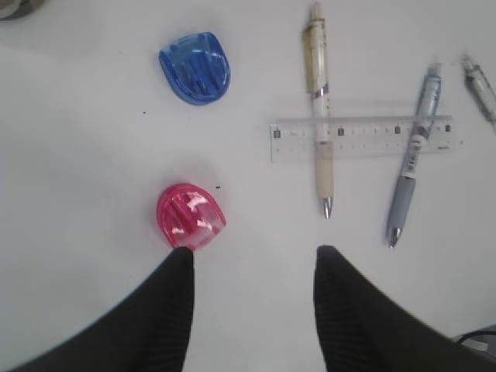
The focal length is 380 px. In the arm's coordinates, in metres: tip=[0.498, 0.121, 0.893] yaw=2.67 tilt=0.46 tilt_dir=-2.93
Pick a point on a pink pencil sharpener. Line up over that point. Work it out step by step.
Pink pencil sharpener: pixel (191, 216)
Spot straight below the gripper: (183, 211)
Error right in the picture ≈ 0.004 m
Error up in the picture ≈ -0.004 m
Picture right, in the arm's axes = (cos(yaw), sin(yaw)) = (cos(2.67), sin(2.67)) = (-0.891, 0.454)
Picture up, in the arm's axes = (-sin(yaw), cos(yaw)) = (-0.454, -0.891)
Move = error right × picture right + error up × picture up = 0.004 × (-0.891, 0.454) + (-0.004) × (-0.454, -0.891) = (-0.002, 0.005) m
Target = tip + move = (0.498, 0.121) + (-0.002, 0.005) = (0.496, 0.126) m
Length of the move = √((-0.002)² + 0.005²) = 0.005 m
Lined up to begin with (within 0.02 m)? 0.005 < 0.02, so yes
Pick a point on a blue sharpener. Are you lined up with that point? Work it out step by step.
Blue sharpener: pixel (195, 67)
Spot straight below the gripper: (183, 211)
Error right in the picture ≈ 0.007 m
Error up in the picture ≈ 0.085 m
Picture right, in the arm's axes = (cos(yaw), sin(yaw)) = (cos(2.67), sin(2.67)) = (-0.891, 0.454)
Picture up, in the arm's axes = (-sin(yaw), cos(yaw)) = (-0.454, -0.891)
Move = error right × picture right + error up × picture up = 0.007 × (-0.891, 0.454) + 0.085 × (-0.454, -0.891) = (-0.045, -0.073) m
Target = tip + move = (0.498, 0.121) + (-0.045, -0.073) = (0.453, 0.048) m
Length of the move = √((-0.045)² + (-0.073)²) = 0.086 m
Lined up (within 0.02 m)? 0.086 ≥ 0.02, so no
